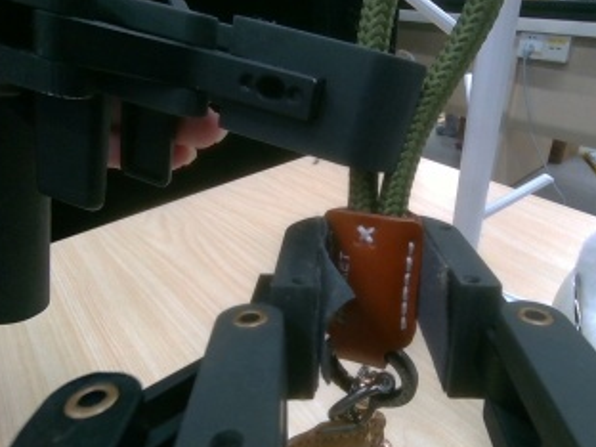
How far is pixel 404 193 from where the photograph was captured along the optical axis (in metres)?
0.086

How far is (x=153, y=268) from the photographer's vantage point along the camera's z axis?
1.250ft

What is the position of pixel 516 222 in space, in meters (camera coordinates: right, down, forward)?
(0.221, -0.001, 0.402)

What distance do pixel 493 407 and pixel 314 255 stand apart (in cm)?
4.1

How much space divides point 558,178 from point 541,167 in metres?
0.121

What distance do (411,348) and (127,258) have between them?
0.268 metres

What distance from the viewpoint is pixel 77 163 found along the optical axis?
0.100 metres

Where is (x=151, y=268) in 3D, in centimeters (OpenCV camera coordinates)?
(-12.9, 4.0, 38.1)

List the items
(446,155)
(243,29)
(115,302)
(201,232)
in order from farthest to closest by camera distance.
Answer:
1. (446,155)
2. (201,232)
3. (115,302)
4. (243,29)

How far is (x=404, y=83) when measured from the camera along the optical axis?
8.0 centimetres

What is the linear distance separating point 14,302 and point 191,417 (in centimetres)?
12.0

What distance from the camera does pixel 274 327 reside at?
65mm

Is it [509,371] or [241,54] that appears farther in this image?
[241,54]

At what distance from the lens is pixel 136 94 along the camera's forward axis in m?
0.084

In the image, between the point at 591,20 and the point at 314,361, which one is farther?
the point at 591,20

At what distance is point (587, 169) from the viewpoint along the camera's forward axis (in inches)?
75.09

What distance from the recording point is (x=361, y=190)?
88 mm
